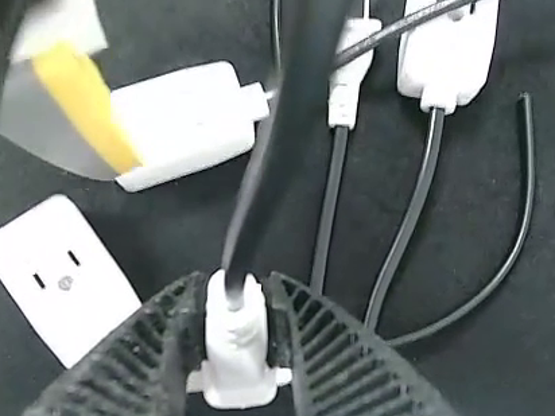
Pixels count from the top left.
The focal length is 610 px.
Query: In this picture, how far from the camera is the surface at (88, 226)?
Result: ~19.5 centimetres
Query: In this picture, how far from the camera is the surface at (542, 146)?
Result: ~21.8 centimetres
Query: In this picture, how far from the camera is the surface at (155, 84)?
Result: ~19.9 centimetres
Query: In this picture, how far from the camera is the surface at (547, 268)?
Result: ~20.8 centimetres
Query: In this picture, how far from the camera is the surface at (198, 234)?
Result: ~20.7 centimetres
